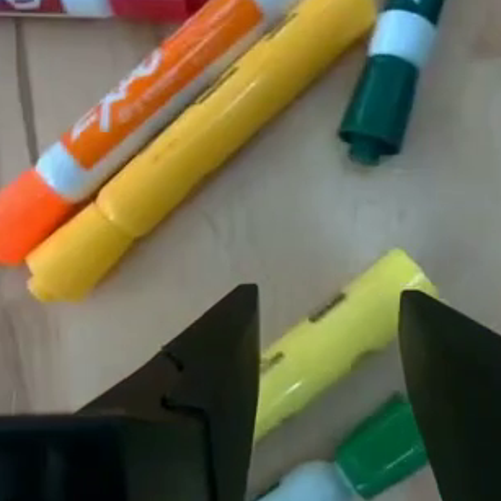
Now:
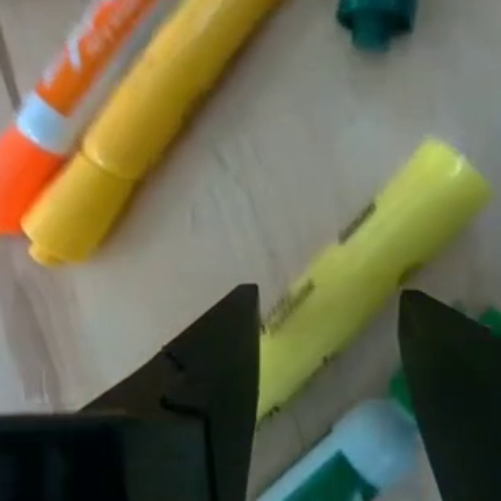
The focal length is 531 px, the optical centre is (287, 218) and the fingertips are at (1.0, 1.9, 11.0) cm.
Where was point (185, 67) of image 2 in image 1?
[202, 147]
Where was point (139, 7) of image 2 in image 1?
[171, 87]
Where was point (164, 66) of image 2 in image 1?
[184, 143]
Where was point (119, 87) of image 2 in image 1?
[141, 153]
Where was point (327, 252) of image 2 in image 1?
[298, 327]
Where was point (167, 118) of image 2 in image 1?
[178, 188]
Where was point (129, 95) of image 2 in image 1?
[149, 163]
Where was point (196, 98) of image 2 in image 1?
[205, 175]
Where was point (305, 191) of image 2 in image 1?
[285, 270]
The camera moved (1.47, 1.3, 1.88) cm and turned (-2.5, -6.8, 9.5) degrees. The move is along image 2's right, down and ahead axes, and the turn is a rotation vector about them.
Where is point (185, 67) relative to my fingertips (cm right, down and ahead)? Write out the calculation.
Same point in image 1: (202, 147)
Lens distortion: small
Without the rotation = (202, 147) rotated by (2.5, 6.8, -9.5) degrees = (253, 134)
Parallax in x = 253 - 185 = 68 px
Pixels from centre = 253 - 287 = -34 px
Depth = (focal length * move right - pixels from centre * move ahead) / parallax = (531 * 1.47 - (-34) * 1.88) / 68 = (780.57 - (-63.92)) / 68 = 844.49 / 68 = 12.4 cm
Right of the camera = (x - centre x) * depth / focal length = (185 - 287) * 12.4 / 531 = -2.4 cm
Down from the camera = (y - centre y) * depth / focal length = (67 - 218) * 12.4 / 531 = -3.5 cm
From the fingertips = (right, down, depth) - fingertips = (-2.4, -3.5, 12.4) - (1.0, 1.9, 11.0) = (-3.4, -5.4, 1.4) cm
If I closed now, would that point be between the fingertips? no
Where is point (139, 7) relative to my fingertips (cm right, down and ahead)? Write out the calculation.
Same point in image 1: (171, 87)
Lens distortion: small
Without the rotation = (171, 87) rotated by (2.5, 6.8, -9.5) degrees = (213, 81)
Parallax in x = 213 - 139 = 74 px
Pixels from centre = 213 - 287 = -74 px
Depth = (focal length * move right - pixels from centre * move ahead) / parallax = (531 * 1.47 - (-74) * 1.88) / 74 = (780.57 - (-139.12)) / 74 = 919.69 / 74 = 12.4 cm
Right of the camera = (x - centre x) * depth / focal length = (139 - 287) * 12.4 / 531 = -3.5 cm
Down from the camera = (y - centre y) * depth / focal length = (7 - 218) * 12.4 / 531 = -4.9 cm
From the fingertips = (right, down, depth) - fingertips = (-3.5, -4.9, 12.4) - (1.0, 1.9, 11.0) = (-4.5, -6.8, 1.4) cm
If I closed now, would that point be between the fingertips? no
